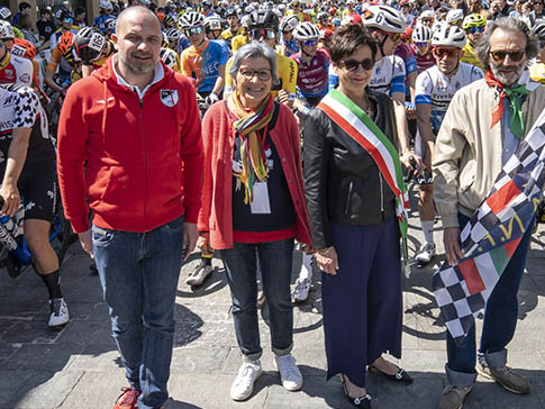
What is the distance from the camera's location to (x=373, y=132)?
10.8 feet

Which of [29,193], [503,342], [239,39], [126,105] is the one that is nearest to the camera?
[126,105]

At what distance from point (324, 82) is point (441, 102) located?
1024 millimetres

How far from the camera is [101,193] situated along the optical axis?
3.22 metres

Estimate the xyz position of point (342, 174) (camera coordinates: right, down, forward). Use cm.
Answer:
(36, -16, 333)

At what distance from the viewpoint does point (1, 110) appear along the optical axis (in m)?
4.46

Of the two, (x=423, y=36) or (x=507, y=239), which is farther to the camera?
(x=423, y=36)

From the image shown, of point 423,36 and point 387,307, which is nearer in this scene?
point 387,307

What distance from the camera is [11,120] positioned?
447cm

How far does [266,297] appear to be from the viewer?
381 cm

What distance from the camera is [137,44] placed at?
3.01m

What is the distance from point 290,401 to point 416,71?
450 centimetres

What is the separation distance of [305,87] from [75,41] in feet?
9.74

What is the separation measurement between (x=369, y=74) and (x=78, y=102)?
4.74ft

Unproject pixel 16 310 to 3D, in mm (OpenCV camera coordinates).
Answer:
(-1876, 757, 5121)

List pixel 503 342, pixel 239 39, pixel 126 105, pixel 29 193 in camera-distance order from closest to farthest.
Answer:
pixel 126 105
pixel 503 342
pixel 29 193
pixel 239 39

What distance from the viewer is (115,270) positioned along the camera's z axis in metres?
3.31

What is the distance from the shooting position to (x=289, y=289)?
12.1 feet

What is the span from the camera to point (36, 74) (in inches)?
305

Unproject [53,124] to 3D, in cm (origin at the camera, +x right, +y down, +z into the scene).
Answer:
(-284, -109, 875)

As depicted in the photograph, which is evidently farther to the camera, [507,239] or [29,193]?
[29,193]

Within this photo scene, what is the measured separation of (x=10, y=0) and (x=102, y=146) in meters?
14.8

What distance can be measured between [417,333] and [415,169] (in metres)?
1.16
